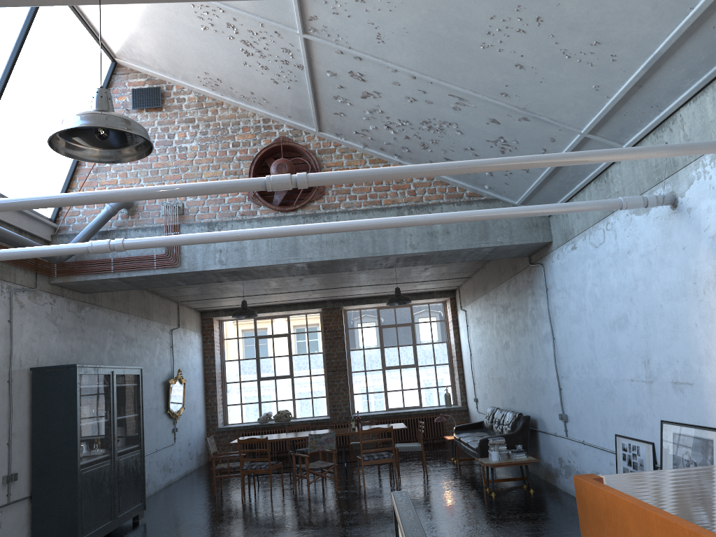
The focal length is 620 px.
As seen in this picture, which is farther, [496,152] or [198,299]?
[198,299]

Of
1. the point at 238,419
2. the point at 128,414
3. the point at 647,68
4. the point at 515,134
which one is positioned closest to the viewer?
the point at 647,68

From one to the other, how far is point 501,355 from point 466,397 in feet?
15.2

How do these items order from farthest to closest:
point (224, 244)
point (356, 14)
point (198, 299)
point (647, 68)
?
point (198, 299), point (224, 244), point (356, 14), point (647, 68)

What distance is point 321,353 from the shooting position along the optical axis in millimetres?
17202

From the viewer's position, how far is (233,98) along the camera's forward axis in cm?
865

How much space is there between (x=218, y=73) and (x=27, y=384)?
454cm

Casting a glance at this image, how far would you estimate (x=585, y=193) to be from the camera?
7.14 m

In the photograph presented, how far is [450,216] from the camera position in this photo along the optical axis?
17.0ft

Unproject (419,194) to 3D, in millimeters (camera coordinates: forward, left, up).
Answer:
(8637, -862, 1037)

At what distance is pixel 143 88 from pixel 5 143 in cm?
226

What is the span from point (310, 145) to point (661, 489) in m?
6.13

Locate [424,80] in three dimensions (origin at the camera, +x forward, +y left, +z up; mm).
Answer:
(6171, -665, 1875)

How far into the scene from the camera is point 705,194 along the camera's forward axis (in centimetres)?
479

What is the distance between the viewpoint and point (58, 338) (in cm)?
845

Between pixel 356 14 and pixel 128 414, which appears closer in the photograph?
pixel 356 14

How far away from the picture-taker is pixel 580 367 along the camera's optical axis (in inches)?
306

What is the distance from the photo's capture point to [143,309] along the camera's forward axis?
1201 cm

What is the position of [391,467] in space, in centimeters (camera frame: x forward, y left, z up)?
(1085, -59, -348)

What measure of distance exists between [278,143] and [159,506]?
6.32m

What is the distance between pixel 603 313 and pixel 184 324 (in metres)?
10.5

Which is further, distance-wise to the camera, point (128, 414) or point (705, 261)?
point (128, 414)

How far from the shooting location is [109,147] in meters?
3.39
